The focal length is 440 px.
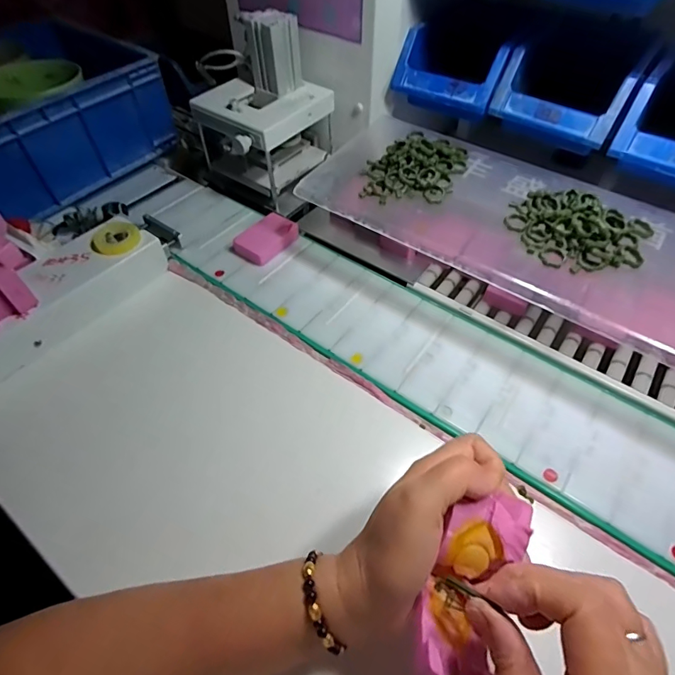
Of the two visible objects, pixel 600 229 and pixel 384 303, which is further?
pixel 384 303

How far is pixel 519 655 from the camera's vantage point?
0.199 meters

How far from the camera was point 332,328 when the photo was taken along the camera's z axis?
0.448m

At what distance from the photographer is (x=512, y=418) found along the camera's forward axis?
0.383m

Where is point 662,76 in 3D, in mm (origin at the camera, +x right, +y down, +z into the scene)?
(307, -246, 399)

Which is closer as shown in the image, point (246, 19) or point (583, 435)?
point (583, 435)

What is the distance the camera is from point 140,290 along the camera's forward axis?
0.492 m

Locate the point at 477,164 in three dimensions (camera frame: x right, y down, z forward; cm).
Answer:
(14.7, -18.1, 45.2)

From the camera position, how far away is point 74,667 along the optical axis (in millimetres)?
233

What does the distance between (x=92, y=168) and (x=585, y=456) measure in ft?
2.152

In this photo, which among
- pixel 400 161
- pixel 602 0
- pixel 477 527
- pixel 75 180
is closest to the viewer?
pixel 477 527

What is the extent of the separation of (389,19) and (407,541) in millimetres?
515

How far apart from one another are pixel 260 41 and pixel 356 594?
1.820ft

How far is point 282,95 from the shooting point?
1.773ft

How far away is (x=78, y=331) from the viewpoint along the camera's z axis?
46.0 cm

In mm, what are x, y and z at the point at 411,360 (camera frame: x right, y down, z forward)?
(71, 21, 422)

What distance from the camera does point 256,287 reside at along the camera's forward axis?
1.580 ft

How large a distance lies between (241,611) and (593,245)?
35.9 centimetres

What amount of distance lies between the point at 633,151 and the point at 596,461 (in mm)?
291

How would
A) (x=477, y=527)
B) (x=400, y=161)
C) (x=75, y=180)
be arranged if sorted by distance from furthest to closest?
(x=75, y=180) > (x=400, y=161) > (x=477, y=527)

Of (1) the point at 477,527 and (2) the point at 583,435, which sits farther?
(2) the point at 583,435

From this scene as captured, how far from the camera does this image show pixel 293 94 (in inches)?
21.32

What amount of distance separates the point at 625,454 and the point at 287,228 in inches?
15.84
